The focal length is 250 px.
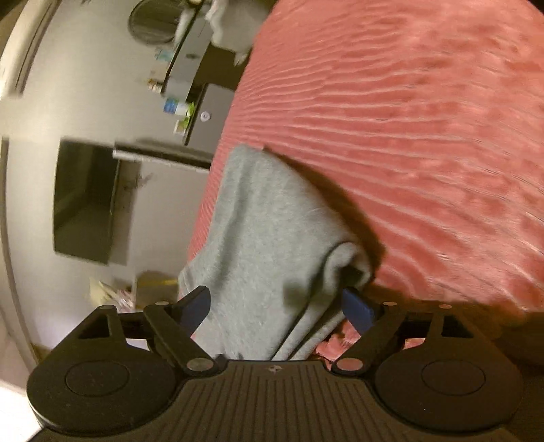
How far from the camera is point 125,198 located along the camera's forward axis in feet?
6.499

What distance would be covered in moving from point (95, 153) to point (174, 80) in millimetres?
998

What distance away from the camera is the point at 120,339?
0.202ft

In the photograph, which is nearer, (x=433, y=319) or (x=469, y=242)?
(x=433, y=319)

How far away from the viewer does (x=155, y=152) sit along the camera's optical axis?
1678 mm

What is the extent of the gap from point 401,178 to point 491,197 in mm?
69

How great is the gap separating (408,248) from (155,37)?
90.33 inches

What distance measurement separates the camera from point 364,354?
6.2 centimetres

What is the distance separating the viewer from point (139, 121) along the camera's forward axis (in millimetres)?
1716

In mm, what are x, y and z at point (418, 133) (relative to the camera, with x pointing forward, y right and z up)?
(147, 100, 70)

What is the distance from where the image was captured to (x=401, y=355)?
0.058 m

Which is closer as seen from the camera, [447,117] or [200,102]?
[447,117]

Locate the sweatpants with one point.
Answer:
(269, 218)

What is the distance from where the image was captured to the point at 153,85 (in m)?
1.572

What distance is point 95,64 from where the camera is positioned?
136.6 cm

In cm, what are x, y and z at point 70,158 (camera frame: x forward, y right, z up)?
(160.7, -177.1, 66.0)

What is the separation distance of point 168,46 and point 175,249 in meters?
1.842

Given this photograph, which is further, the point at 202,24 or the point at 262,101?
the point at 202,24
